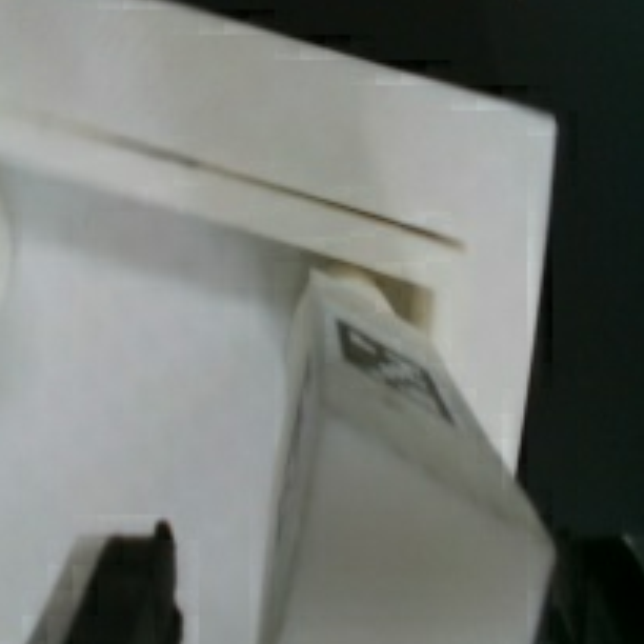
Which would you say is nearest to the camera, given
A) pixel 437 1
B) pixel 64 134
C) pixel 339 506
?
pixel 339 506

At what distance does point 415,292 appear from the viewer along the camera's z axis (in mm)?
130

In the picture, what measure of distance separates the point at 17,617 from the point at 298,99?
0.13 meters

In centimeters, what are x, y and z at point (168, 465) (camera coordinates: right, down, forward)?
(-4.7, 2.5, 15.6)

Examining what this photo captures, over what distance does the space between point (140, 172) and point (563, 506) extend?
0.468 feet

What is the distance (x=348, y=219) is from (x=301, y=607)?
71 millimetres

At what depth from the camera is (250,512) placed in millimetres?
158

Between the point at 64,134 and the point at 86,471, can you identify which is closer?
the point at 64,134

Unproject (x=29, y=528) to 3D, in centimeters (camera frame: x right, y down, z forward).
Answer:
(-9.0, 3.6, 15.6)

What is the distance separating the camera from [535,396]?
16.1 cm

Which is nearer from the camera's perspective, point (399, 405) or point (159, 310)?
point (399, 405)

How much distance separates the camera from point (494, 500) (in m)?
0.07

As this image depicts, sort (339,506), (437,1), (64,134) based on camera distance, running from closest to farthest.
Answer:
1. (339,506)
2. (64,134)
3. (437,1)

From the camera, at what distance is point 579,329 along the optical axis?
0.16m

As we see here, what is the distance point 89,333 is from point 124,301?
0.46 inches

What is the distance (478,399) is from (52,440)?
125 mm

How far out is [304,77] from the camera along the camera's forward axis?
121 millimetres

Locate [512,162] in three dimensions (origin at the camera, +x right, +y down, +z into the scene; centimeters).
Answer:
(4.8, -2.3, 12.4)

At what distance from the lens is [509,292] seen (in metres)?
0.13

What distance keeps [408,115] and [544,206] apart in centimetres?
3.7

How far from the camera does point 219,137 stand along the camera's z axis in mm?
122

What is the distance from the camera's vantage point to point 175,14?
0.390ft

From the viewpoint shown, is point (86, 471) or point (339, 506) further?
point (86, 471)
